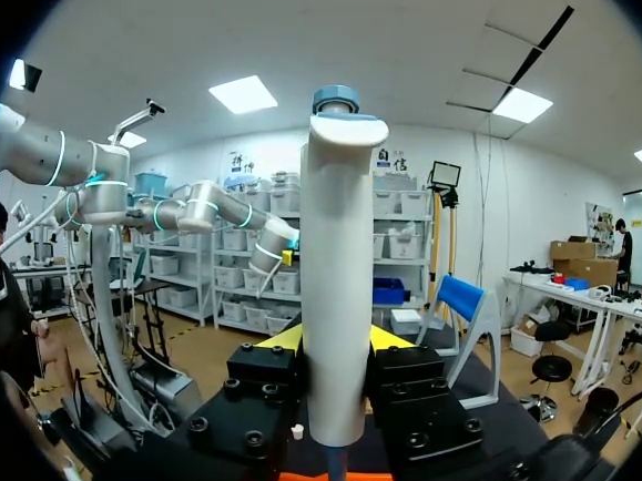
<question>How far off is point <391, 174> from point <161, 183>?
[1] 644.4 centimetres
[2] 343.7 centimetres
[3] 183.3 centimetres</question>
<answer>2</answer>
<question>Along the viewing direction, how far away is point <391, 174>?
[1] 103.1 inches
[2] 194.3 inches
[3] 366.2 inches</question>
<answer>1</answer>
